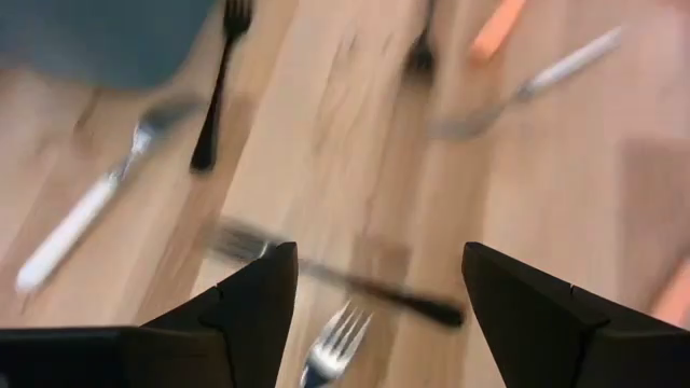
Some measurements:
Compared with the fingertips, the dark utensil near (243, 243) sits off to the side by 8.0 centimetres left.
Compared with the fingertips, the dark fork near (235, 19) sits off to the side by 10.3 centimetres left.
Compared with the fingertips, the silver fork near (336, 344) sits off to the side by 1.7 centimetres left.
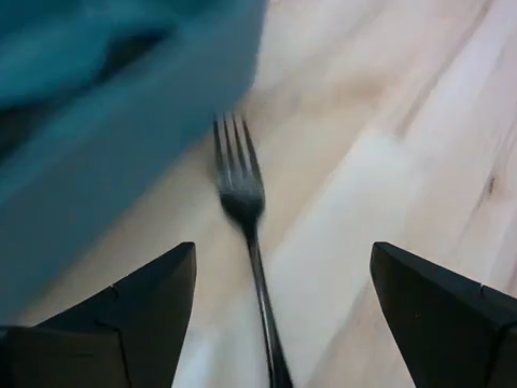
Compared with the fingertips, the dark fork sits off to the side by 1.6 centimetres left.
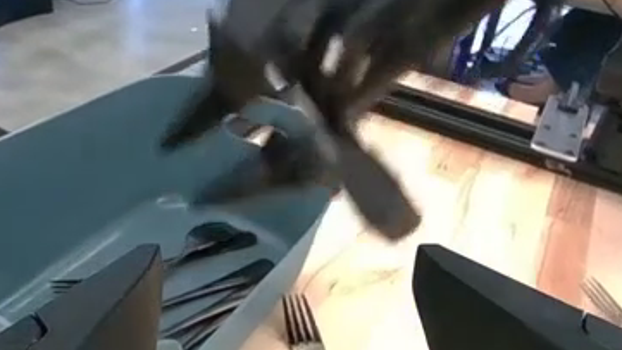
Compared with the fingertips, the metal fork near (304, 333) sits off to the side by 3.6 centimetres right.
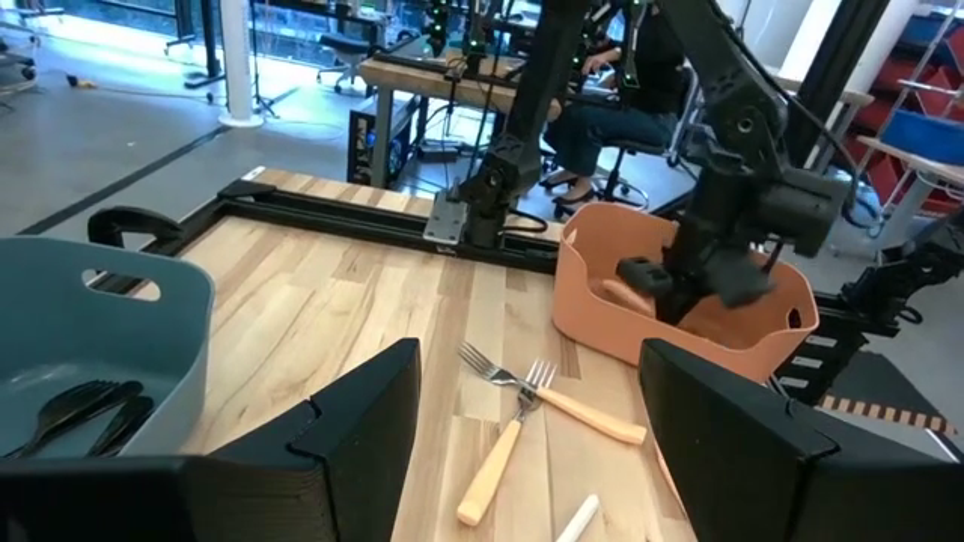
Compared with the fingertips, the light teal bin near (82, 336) sits off to the side by 34.0 centimetres left.
